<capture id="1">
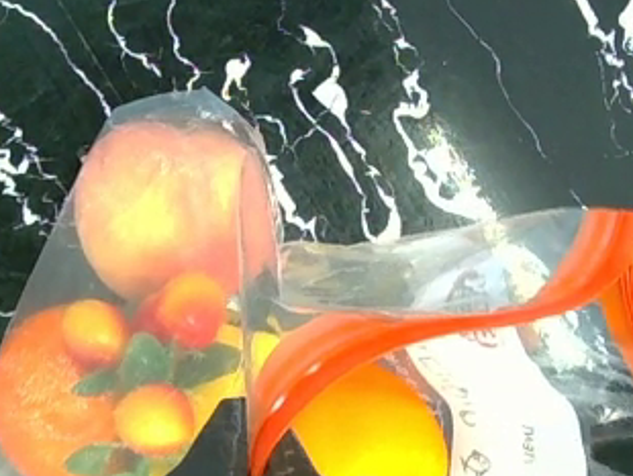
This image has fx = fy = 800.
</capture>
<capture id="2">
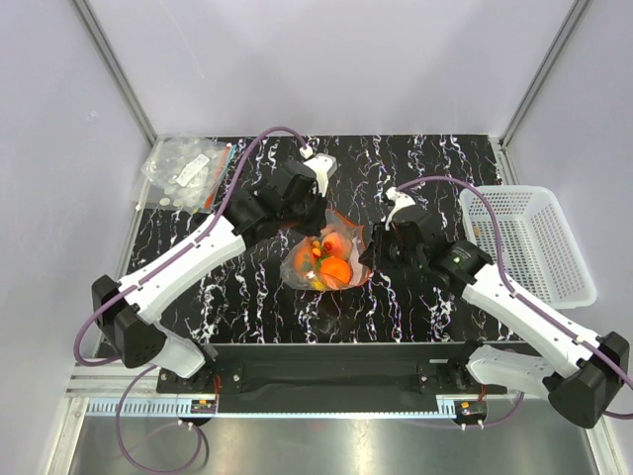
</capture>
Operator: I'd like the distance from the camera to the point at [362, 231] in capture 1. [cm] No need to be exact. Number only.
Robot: 40
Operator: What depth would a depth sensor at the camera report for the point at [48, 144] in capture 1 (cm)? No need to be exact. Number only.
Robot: 36
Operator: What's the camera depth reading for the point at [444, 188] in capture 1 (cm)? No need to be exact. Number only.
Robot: 41
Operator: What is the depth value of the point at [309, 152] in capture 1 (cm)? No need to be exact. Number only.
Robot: 39
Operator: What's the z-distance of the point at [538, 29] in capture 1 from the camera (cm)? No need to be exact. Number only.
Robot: 43
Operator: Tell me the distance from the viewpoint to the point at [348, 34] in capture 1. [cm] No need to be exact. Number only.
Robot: 40
